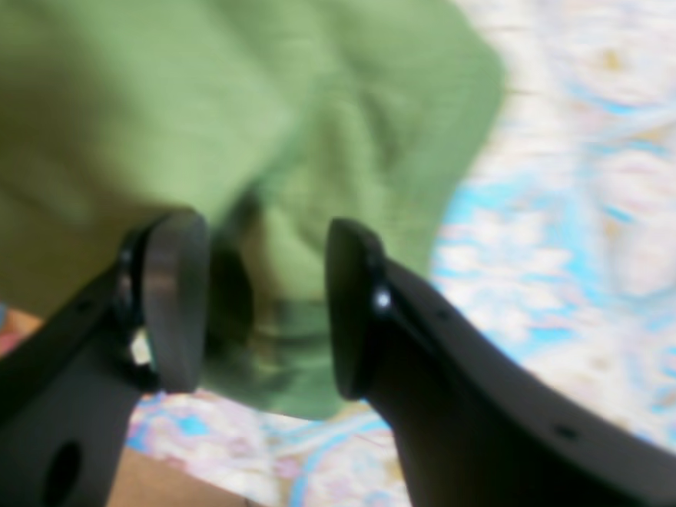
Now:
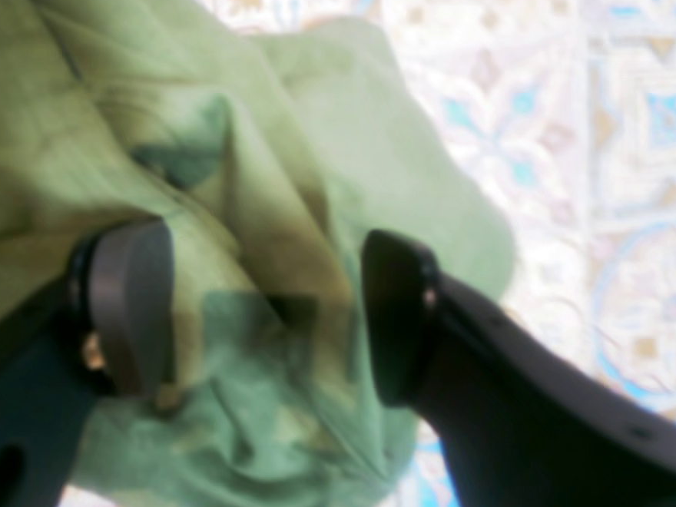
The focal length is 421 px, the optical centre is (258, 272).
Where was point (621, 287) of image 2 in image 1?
[574, 14]
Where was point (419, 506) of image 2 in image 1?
hidden
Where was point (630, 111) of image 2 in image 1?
out of view
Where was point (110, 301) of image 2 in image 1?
moved
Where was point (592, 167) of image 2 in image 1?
out of view
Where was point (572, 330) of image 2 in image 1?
[531, 72]
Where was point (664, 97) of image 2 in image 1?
out of view
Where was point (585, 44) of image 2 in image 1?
out of view
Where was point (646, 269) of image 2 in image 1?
out of view
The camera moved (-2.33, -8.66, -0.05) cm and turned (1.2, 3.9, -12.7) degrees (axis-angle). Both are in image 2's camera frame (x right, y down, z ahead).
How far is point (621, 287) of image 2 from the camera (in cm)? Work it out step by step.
In image 1: (574, 14)
Lens distortion: small
With the camera's turn undone = (574, 14) rotated by (-1.2, -3.9, 12.7) degrees = (573, 106)
Shift in y = 106 − 287 = -181 px
Pixels from centre = 106 − 272 = -166 px
Depth = (focal length × move down − pixels from centre × move ahead) ÷ shift = (421 × (-8.66) − (-166) × (-0.05)) ÷ (-181) = (-3645.86 − 8.3) ÷ (-181) = -3654.16 ÷ (-181) = 20.2 cm
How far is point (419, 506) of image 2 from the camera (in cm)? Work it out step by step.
In image 1: hidden, so can't triangulate
Depth ≈ 20.6 cm
